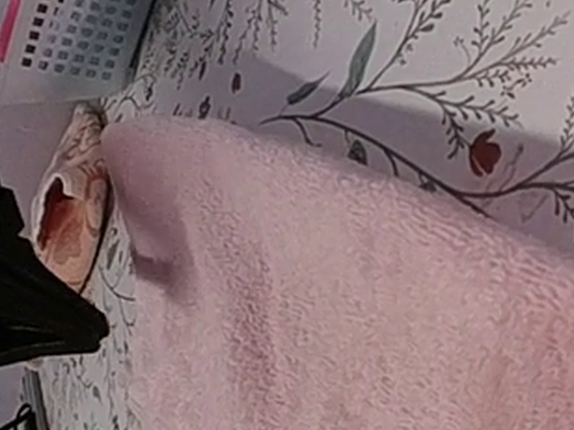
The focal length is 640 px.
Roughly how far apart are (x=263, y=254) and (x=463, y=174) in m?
0.08

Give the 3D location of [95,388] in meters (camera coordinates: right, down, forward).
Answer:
(-0.146, 0.126, 0.453)

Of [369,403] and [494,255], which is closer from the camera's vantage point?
[494,255]

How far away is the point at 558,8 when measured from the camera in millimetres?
140

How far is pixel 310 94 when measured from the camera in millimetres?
237

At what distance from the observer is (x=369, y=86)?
0.20 meters

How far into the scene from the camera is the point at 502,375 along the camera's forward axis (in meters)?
0.11

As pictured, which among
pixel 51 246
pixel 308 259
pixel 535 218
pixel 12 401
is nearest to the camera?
pixel 535 218

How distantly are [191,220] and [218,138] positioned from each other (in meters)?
0.04

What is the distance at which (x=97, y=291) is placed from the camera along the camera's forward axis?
484 mm

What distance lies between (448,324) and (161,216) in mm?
181

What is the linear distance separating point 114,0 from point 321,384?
0.40 meters

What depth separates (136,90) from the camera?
48.1cm

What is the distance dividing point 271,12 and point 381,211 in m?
0.17

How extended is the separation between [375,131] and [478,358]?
3.72 inches

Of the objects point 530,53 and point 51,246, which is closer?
point 530,53

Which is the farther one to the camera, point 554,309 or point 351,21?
point 351,21

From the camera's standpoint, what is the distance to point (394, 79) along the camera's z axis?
192 mm

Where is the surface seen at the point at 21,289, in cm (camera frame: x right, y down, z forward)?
(-10.9, 2.8, 24.3)

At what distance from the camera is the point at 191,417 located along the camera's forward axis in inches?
9.46

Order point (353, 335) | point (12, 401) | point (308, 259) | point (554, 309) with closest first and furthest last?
point (554, 309), point (353, 335), point (308, 259), point (12, 401)

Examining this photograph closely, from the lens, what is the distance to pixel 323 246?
17.6 centimetres

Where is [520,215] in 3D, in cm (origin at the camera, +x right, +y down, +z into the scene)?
(5.3, -0.1, 13.9)
